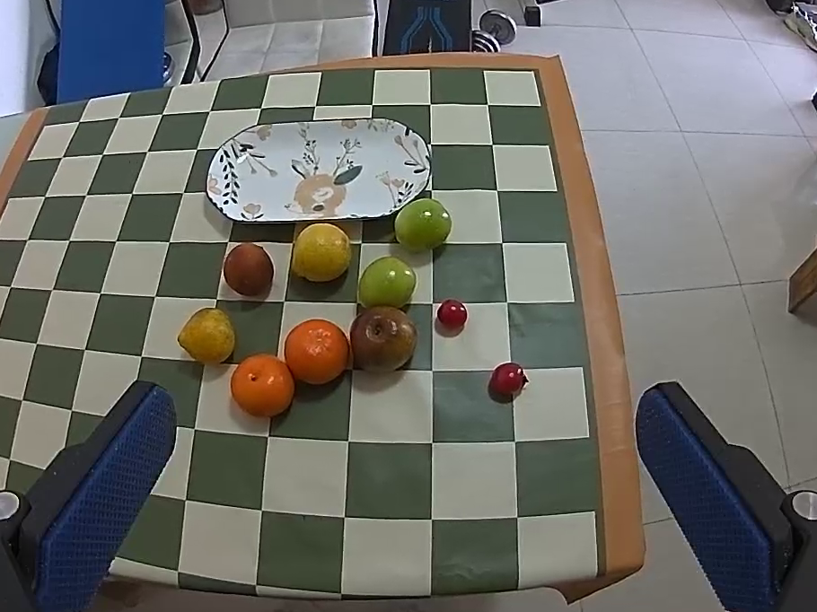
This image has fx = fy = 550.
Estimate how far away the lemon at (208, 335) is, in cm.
55.0
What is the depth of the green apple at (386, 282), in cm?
55.0
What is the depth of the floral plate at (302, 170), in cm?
69.2
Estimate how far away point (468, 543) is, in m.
0.44
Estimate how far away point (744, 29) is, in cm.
206.1
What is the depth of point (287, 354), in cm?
51.6
